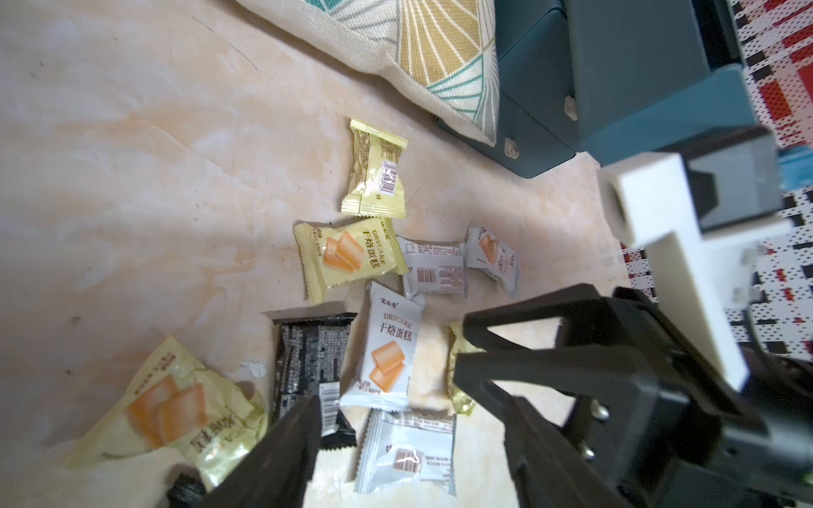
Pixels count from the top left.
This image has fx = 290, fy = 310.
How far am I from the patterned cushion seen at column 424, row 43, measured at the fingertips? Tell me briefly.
roughly 21 centimetres
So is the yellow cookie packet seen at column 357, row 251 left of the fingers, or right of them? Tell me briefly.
From what I can see, left.
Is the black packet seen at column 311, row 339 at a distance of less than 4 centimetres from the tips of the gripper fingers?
no
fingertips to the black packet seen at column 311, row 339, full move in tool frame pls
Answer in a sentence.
Using the gripper's own axes, the move from the fingertips to the black packet seen at column 311, row 339 is 6 centimetres left, 4 centimetres down and 8 centimetres forward.
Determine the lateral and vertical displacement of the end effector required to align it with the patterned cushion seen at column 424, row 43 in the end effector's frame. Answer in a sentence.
Move 1 centimetre to the right and 12 centimetres up.
